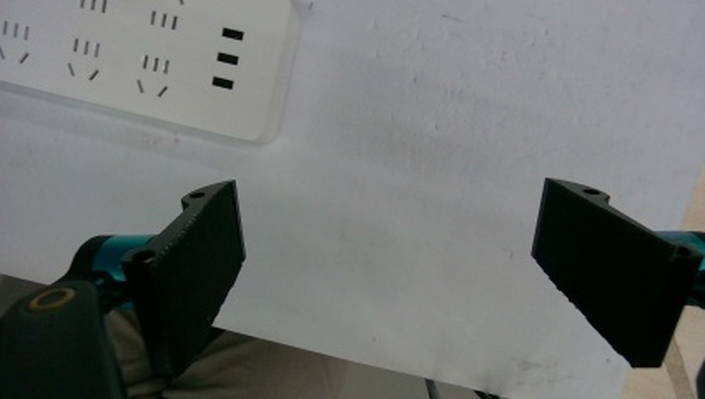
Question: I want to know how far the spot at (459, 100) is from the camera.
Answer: 23.1 cm

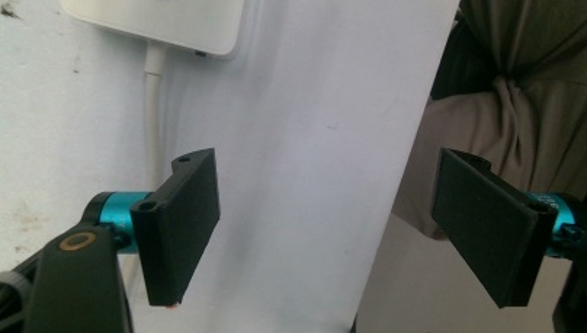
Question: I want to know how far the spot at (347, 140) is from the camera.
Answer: 21.8 cm

